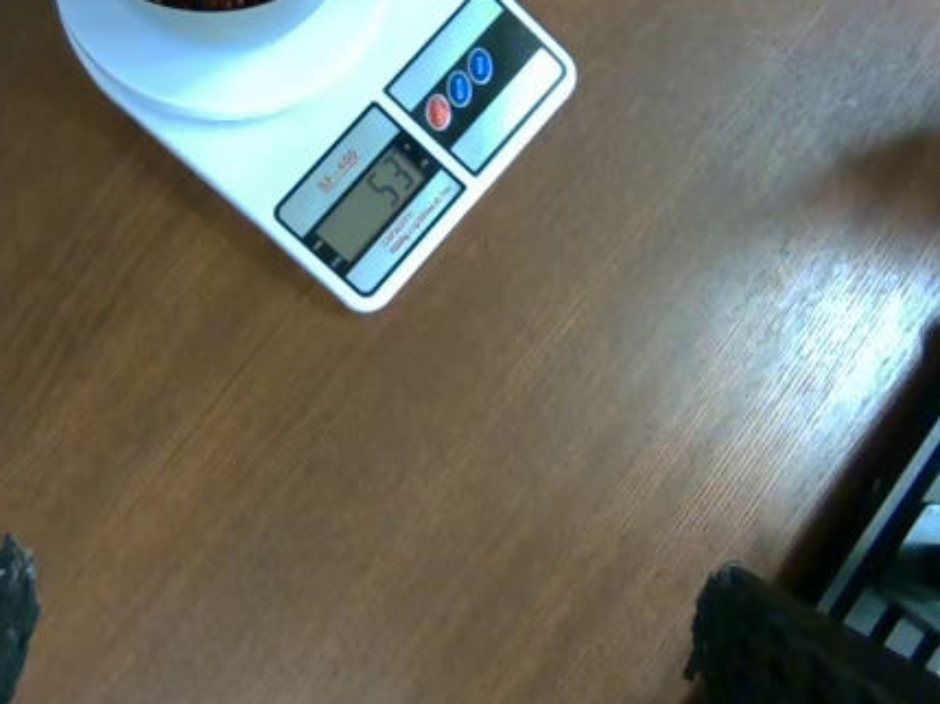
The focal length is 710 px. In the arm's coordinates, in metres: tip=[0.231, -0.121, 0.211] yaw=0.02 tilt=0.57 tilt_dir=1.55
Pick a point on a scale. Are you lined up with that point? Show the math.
Scale: at (348, 114)
Where the gripper would land: (362, 480)
Gap right in the picture ≈ -0.008 m
Gap up in the picture ≈ 0.158 m
Picture right, in the arm's axes = (cos(yaw), sin(yaw)) = (cos(0.02), sin(0.02)) = (1.000, 0.020)
Picture up, in the arm's axes = (-sin(yaw), cos(yaw)) = (-0.020, 1.000)
Move = gap right × picture right + gap up × picture up = -0.008 × (1.000, 0.020) + 0.158 × (-0.020, 1.000) = (-0.011, 0.158) m
Goal = tip + move = (0.231, -0.121) + (-0.011, 0.158) = (0.220, 0.037) m
Length of the move = √((-0.011)² + 0.158²) = 0.158 m
Lined up (within 0.02 m)? 0.158 ≥ 0.02, so no
